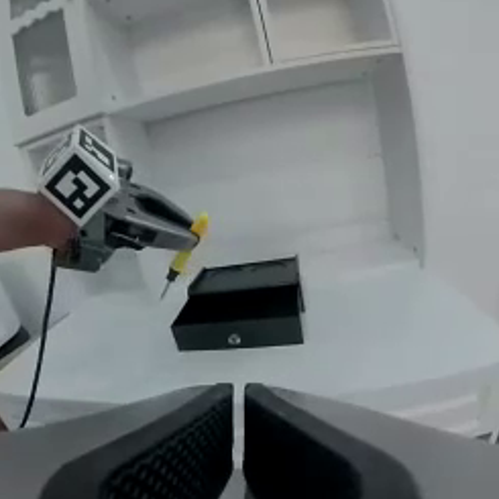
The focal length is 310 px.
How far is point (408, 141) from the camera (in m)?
0.650
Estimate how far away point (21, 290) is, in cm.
115.7
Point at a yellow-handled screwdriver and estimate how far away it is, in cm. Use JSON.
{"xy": [202, 220], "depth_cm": 38.7}
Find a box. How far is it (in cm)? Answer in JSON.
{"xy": [251, 304], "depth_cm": 62.9}
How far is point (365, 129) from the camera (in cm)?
83.0
